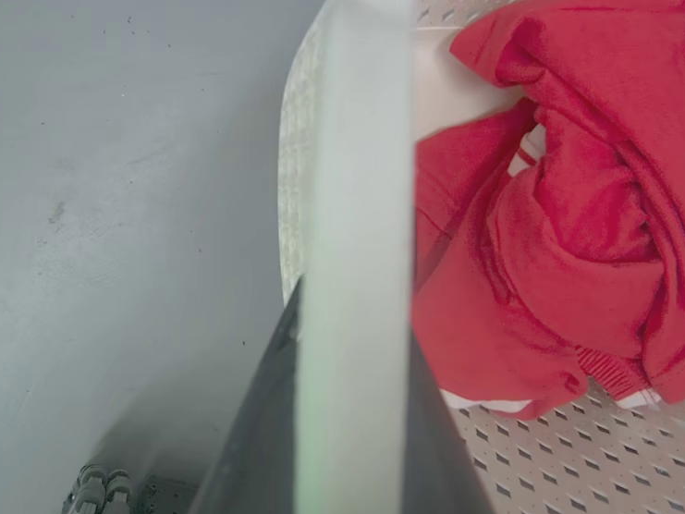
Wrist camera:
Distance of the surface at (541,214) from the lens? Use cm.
19.8 centimeters.
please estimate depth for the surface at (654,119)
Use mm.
Looks like 188 millimeters.
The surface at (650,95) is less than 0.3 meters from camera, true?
yes
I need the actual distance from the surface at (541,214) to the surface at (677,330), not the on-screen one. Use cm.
Best guess: 9.2 centimeters.
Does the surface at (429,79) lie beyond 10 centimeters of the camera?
yes
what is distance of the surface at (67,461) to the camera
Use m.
The depth is 0.275 meters.
